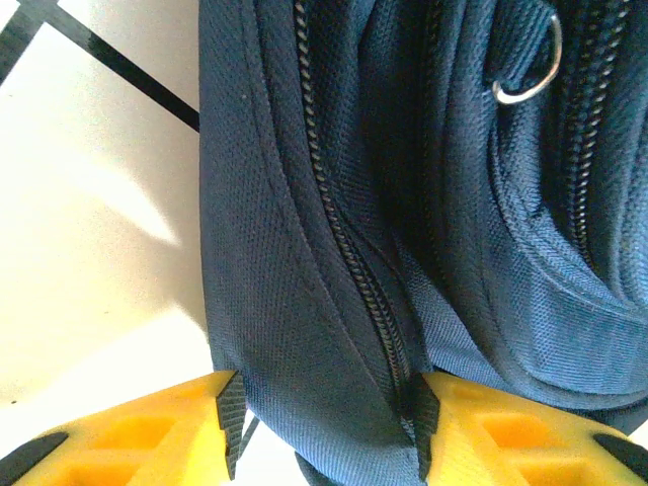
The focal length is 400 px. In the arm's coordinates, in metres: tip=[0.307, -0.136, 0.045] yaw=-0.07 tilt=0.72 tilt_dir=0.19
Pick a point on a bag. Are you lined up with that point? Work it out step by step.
Bag: at (423, 203)
Spot straight below the gripper: (328, 391)
Offset right in the picture ≈ 0.024 m
Offset up in the picture ≈ 0.042 m
Picture right, in the arm's axes = (cos(yaw), sin(yaw)) = (cos(-0.07), sin(-0.07)) = (0.998, -0.070)
Picture up, in the arm's axes = (-sin(yaw), cos(yaw)) = (0.070, 0.998)
Move = offset right × picture right + offset up × picture up = 0.024 × (0.998, -0.070) + 0.042 × (0.070, 0.998) = (0.027, 0.040) m
Goal = tip + move = (0.307, -0.136) + (0.027, 0.040) = (0.334, -0.096) m
Distance to move = √(0.027² + 0.040²) = 0.048 m
Lined up (within 0.02 m)? 0.048 ≥ 0.02, so no
